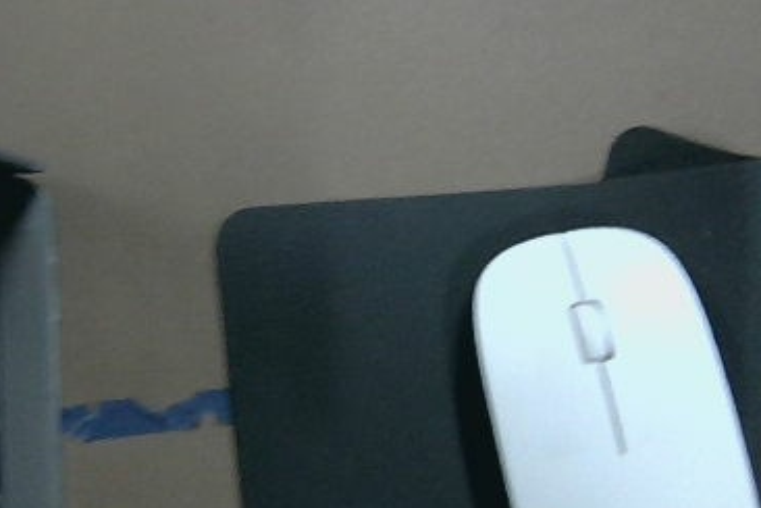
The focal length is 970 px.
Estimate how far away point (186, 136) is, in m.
0.264
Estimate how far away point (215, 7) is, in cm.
26.9
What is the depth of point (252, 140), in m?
0.265
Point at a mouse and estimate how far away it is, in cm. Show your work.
Location: (622, 448)
Edge pixels: (504, 477), (739, 421)
Apparent size = √((739 − 504)² + (477 − 421)²) = 242 px
Real size ≈ 6.0 cm
Distance from the camera = focal length × real size / apparent size = 970 × 6.0 / 242 = 24.0 cm
